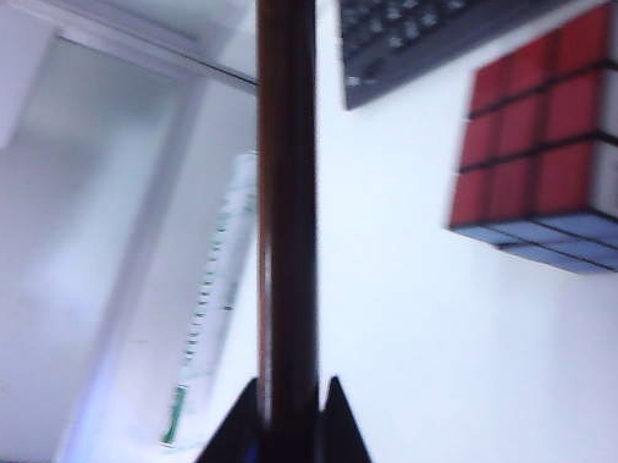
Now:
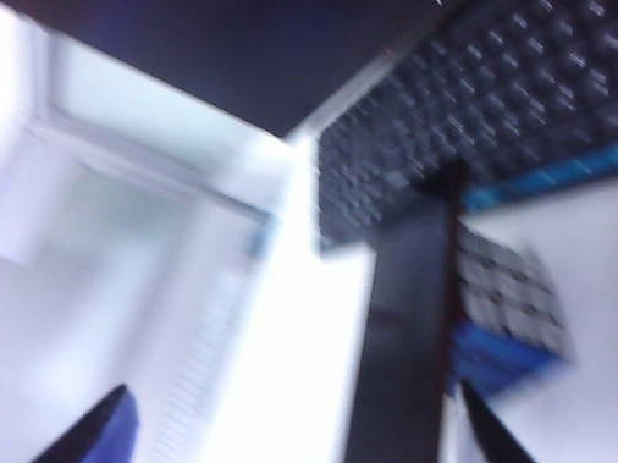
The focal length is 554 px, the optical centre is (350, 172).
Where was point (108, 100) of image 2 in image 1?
out of view
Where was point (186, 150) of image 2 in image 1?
[179, 11]
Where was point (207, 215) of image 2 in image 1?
[211, 93]
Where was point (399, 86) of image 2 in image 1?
out of view
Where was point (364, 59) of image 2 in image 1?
out of view
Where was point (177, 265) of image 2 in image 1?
[183, 149]
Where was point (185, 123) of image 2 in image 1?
out of view
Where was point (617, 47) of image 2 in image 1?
out of view
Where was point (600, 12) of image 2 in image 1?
out of view
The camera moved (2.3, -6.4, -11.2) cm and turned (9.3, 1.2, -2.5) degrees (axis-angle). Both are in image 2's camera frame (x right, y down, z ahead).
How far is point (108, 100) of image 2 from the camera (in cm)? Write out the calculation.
In image 1: out of view, so can't triangulate
Estimated depth ≈ 76.7 cm
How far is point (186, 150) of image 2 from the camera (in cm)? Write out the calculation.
In image 1: (179, 11)
Lens distortion: small
Corrected for the turn = (179, 11) rotated by (-9.3, -1.2, 2.5) degrees = (177, 97)
Parallax in y = 97 - 150 = -53 px
Pixels from centre = 97 - 172 = -75 px
Depth = (focal length × move down - pixels from centre × move ahead) / parallax = (554 × (-6.4) - (-75) × (-11.2)) / (-53) = (-3545.6 - 840) / (-53) = -4385.6 / (-53) = 82.7 cm
